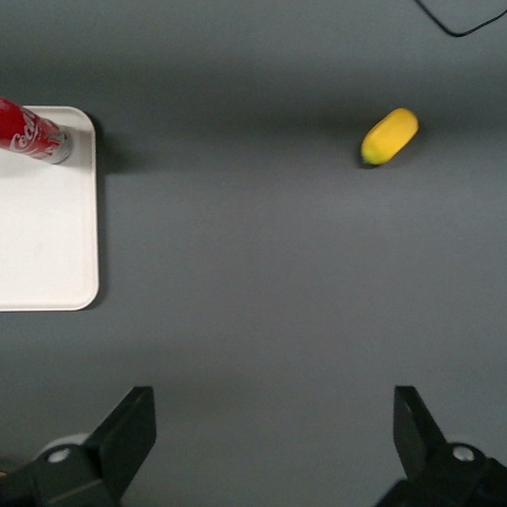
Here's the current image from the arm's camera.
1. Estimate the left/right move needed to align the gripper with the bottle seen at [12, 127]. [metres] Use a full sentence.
Measured sideways from the fingers, the position of the bottle seen at [12, 127] is 0.287 meters to the left.
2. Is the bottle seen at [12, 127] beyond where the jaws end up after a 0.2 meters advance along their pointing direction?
Yes
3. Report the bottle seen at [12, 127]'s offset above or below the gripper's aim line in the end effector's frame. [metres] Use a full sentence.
Measured in the wrist cam image, the bottle seen at [12, 127]'s vertical distance from the end effector's aim line is 0.150 meters up.
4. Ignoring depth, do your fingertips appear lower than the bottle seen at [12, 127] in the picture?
Yes.
